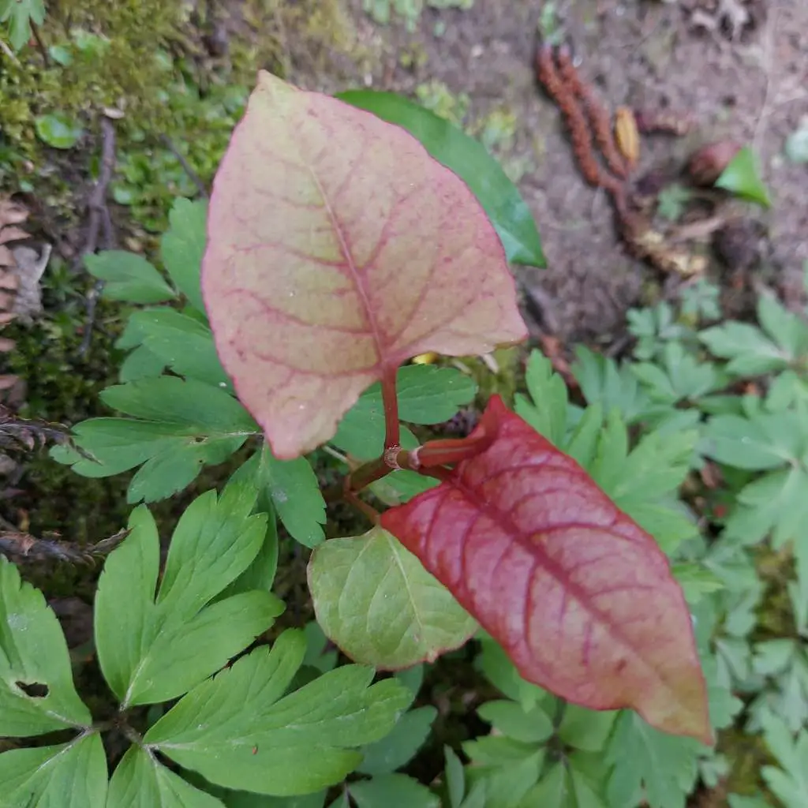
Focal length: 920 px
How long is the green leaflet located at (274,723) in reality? around 0.046 m
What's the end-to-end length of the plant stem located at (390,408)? around 0.012 m
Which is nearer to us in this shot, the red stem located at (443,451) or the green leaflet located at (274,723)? the red stem
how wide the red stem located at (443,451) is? around 0.004 m
